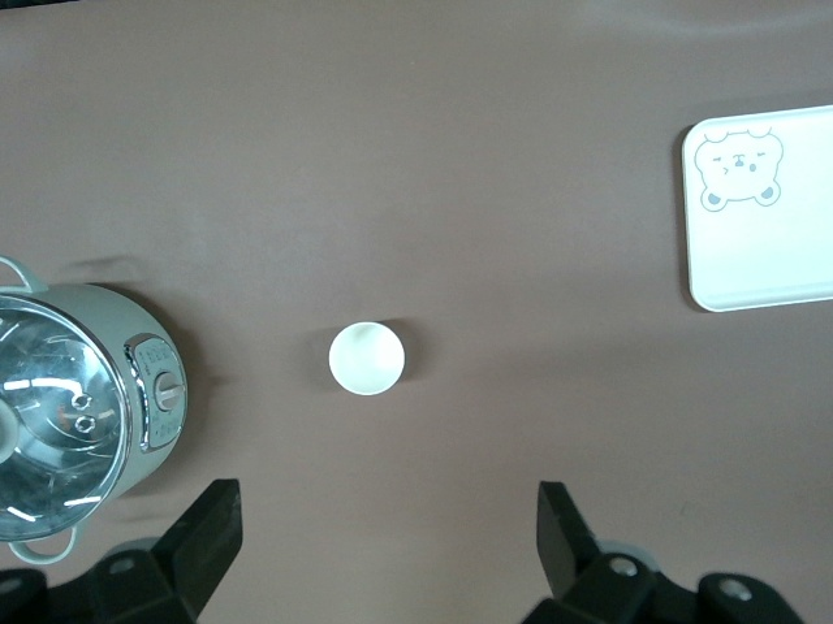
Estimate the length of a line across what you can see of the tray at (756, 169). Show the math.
Actual span ≈ 22.1 cm
Opposite edges: (756, 115), (766, 306)
Apparent span = √((766 − 756)² + (306 − 115)²) = 191 px
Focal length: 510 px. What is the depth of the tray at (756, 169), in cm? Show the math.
Distance from the camera = focal length × actual span / apparent span = 510 × 22.1 / 191 = 59.0 cm
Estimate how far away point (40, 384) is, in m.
0.545
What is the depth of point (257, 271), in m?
0.594
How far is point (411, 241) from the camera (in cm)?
59.1
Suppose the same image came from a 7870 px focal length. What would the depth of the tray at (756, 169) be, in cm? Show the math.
Distance from the camera = focal length × actual span / apparent span = 7870 × 22.1 / 191 = 910.6 cm
